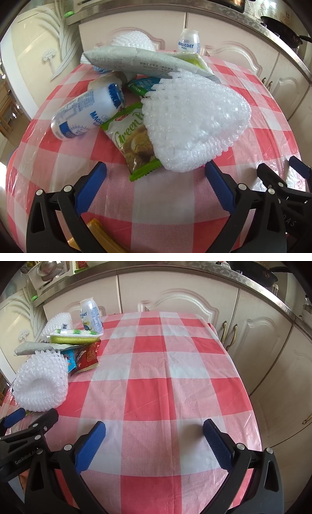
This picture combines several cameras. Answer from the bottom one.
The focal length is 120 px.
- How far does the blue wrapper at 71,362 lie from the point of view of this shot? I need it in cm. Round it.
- 15 centimeters
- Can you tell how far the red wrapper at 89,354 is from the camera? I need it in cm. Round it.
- 16 centimeters
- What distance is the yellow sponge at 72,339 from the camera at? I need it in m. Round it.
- 0.14 meters
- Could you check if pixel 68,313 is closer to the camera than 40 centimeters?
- Yep
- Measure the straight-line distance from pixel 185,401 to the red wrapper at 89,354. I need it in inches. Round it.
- 6 inches
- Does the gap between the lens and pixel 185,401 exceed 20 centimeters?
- Nope
